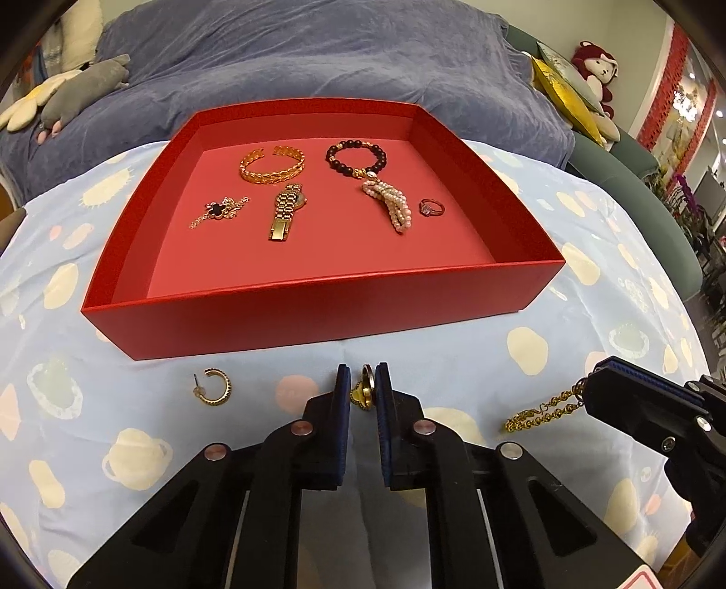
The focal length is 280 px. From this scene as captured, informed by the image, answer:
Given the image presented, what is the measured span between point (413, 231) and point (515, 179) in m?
0.219

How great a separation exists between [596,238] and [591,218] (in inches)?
2.37

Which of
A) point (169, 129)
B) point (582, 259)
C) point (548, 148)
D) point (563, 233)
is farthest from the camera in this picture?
point (548, 148)

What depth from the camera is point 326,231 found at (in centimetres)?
18.1

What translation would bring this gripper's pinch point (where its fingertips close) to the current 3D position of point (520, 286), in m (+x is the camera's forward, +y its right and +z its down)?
(0.004, 0.084, -0.045)

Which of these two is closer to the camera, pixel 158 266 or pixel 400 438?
pixel 400 438

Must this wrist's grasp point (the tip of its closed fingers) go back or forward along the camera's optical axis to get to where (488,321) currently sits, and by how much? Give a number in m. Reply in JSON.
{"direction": "forward", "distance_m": 0.030}

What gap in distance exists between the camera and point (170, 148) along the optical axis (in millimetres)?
155

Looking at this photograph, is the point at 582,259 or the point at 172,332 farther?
the point at 582,259

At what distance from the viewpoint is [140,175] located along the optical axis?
0.200 m

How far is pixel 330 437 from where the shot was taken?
0.077 metres

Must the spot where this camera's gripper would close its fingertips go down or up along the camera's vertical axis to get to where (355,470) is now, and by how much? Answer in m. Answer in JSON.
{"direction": "down", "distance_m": 0.036}

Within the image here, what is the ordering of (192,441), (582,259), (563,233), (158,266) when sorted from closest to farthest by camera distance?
(192,441), (158,266), (582,259), (563,233)

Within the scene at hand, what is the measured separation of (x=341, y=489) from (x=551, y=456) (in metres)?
0.115

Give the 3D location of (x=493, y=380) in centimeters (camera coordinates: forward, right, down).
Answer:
(13.8, 7.1, 4.2)

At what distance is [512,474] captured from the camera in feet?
0.181

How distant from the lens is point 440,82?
25.45 inches

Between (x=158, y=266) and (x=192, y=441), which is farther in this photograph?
(x=158, y=266)

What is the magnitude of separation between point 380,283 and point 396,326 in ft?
0.135

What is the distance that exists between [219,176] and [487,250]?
231 millimetres

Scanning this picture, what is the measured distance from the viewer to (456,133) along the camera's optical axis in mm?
695

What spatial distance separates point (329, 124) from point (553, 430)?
32.5cm

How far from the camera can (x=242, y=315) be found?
0.335 feet

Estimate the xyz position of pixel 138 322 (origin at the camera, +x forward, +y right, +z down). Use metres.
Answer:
(0.088, -0.093, 0.007)

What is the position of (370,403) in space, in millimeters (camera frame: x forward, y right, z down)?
(121, 3, 44)

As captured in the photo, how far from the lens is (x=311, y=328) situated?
4.80 inches

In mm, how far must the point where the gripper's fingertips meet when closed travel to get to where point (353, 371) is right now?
6
